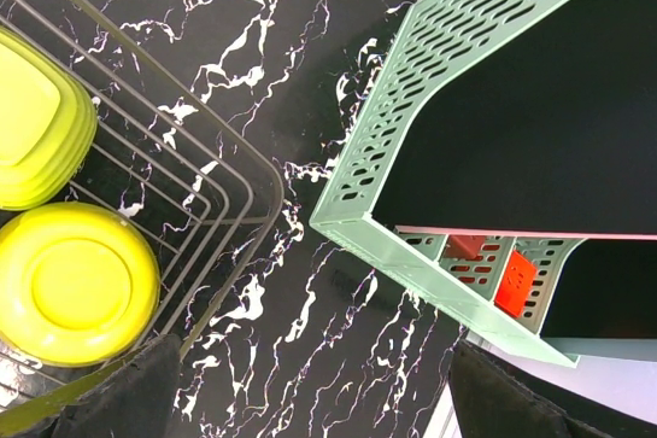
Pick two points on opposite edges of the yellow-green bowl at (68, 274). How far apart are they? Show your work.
True size ≈ 10.0 cm
Edges: (33, 357), (103, 209)
Apparent size = sqrt((103 - 33)^2 + (357 - 209)^2) = 164 px
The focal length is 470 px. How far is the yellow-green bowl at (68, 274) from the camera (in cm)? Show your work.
Depth = focal length * true size / apparent size = 470 * 10.0 / 164 = 28.7 cm
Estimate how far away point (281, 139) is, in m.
0.418
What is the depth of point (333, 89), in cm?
44.0
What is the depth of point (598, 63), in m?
0.322
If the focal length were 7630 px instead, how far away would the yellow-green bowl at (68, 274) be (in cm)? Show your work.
Depth = focal length * true size / apparent size = 7630 * 10.0 / 164 = 465.2 cm
